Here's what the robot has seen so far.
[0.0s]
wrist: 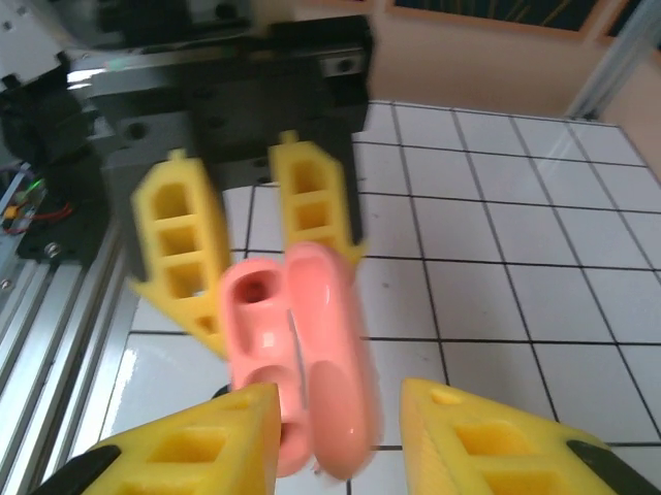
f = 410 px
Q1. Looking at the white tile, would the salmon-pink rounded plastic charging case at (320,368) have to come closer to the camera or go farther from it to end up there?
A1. Farther

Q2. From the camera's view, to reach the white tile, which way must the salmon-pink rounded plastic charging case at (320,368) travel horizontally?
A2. Right

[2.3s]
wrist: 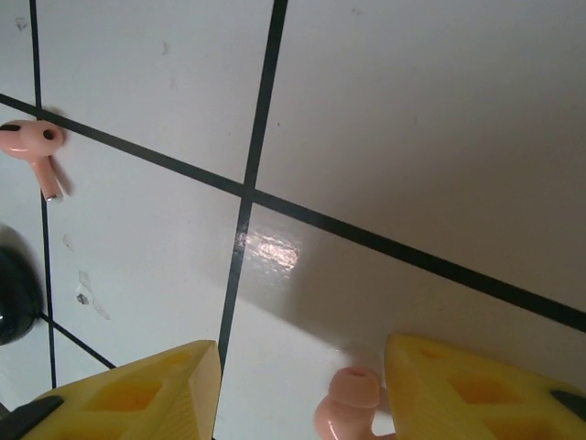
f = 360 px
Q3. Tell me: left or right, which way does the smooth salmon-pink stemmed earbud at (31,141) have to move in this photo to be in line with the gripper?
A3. Right

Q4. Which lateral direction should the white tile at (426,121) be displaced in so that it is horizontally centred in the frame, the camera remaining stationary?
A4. Left

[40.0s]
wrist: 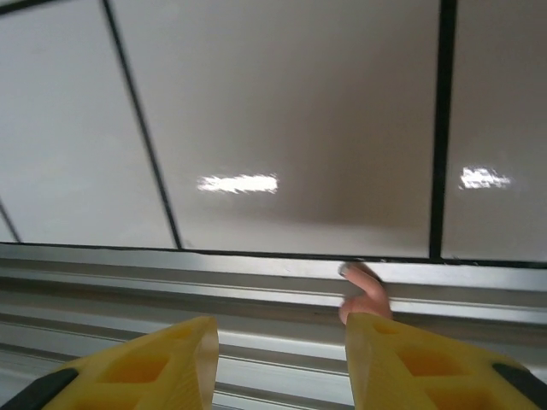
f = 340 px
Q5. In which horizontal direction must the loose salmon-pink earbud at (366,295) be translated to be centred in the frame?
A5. Left

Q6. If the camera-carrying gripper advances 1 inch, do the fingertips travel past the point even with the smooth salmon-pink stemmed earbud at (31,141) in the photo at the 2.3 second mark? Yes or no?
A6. No

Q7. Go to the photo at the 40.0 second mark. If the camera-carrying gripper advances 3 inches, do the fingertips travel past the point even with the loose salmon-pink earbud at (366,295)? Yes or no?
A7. Yes

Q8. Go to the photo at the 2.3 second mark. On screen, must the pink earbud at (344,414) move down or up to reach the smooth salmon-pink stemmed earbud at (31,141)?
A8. Up

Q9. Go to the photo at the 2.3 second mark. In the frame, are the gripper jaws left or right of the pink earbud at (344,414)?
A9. Left

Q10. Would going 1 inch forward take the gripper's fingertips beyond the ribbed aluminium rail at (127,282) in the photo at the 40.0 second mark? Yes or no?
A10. No

